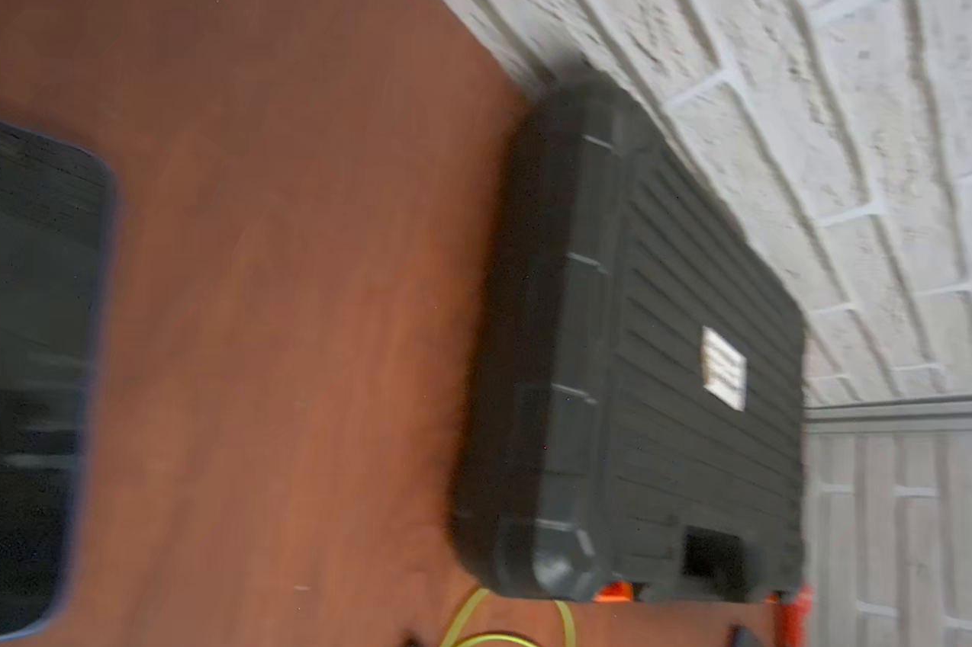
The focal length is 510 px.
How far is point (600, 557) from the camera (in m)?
0.24
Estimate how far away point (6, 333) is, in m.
0.16
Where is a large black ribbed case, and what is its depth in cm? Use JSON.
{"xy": [626, 475], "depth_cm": 26.7}
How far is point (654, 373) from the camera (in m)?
0.29
